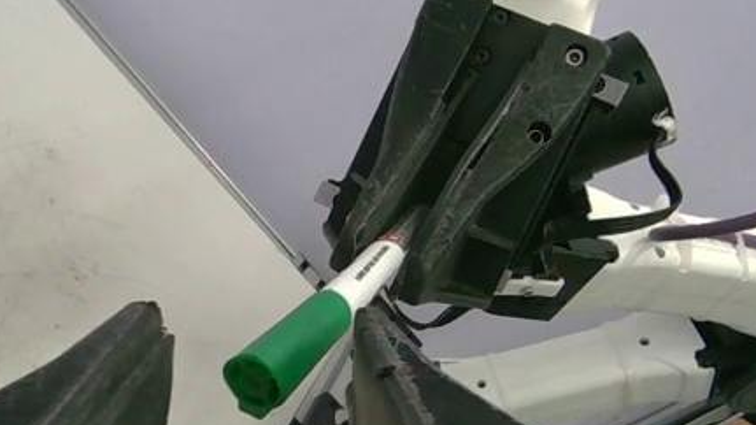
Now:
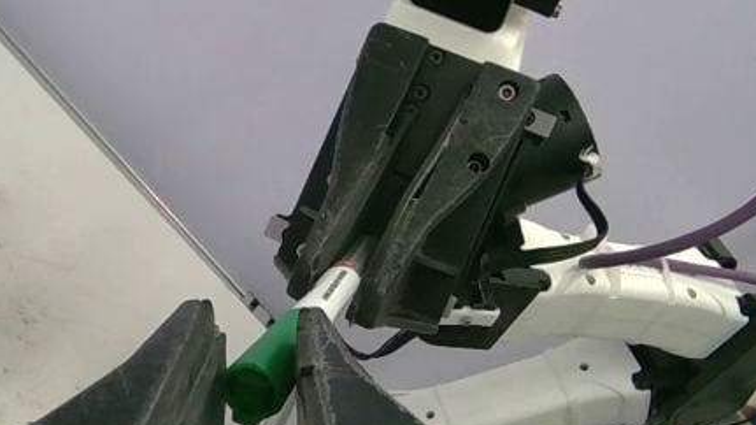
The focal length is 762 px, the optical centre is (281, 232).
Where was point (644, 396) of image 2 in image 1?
[707, 374]
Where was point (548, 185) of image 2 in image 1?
[618, 151]
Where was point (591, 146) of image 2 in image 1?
[666, 109]
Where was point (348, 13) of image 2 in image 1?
out of view
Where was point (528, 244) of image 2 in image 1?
[595, 214]
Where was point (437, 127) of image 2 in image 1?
[501, 88]
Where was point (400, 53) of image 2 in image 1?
[461, 14]
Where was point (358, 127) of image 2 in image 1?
[417, 87]
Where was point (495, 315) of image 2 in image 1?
[558, 285]
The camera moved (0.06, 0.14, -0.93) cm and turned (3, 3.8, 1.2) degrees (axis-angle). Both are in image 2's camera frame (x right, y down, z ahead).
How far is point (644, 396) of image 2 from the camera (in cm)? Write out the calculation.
Same point in image 1: (707, 374)
Lens distortion: small
Corrected for the turn = (707, 374) rotated by (-3, -3.8, -1.2) degrees = (650, 402)
Parallax in x = 650 - 644 = 6 px, too small to triangulate
Depth by eye ≈ 52.9 cm
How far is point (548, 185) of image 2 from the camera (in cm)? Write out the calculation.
Same point in image 1: (618, 151)
Lens distortion: small
Corrected for the turn = (618, 151) rotated by (-3, -3.8, -1.2) degrees = (557, 186)
Parallax in x = 557 - 548 = 9 px, too small to triangulate
Depth by eye ≈ 35.6 cm
